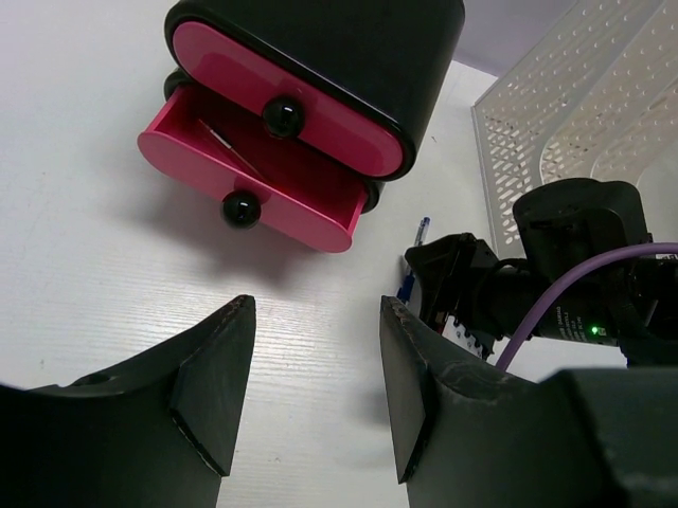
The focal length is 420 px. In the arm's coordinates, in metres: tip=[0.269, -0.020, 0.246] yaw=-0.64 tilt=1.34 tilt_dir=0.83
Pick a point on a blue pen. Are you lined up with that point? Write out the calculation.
Blue pen: at (406, 290)
Going straight down, the gripper lands at: (219, 388)
Error right in the image ≈ 0.183 m
Error up in the image ≈ 0.110 m
Image right, in the arm's axes = (cos(yaw), sin(yaw)) = (cos(-0.64), sin(-0.64)) = (0.802, -0.597)
Image up, in the arm's axes = (-sin(yaw), cos(yaw)) = (0.597, 0.802)
Move = error right × image right + error up × image up = 0.183 × (0.802, -0.597) + 0.110 × (0.597, 0.802) = (0.212, -0.021) m
New position = tip + move = (0.269, -0.020) + (0.212, -0.021) = (0.481, -0.041) m
Distance to move = √(0.212² + (-0.021)²) = 0.213 m
Lined up (within 0.02 m)? 0.213 ≥ 0.02, so no
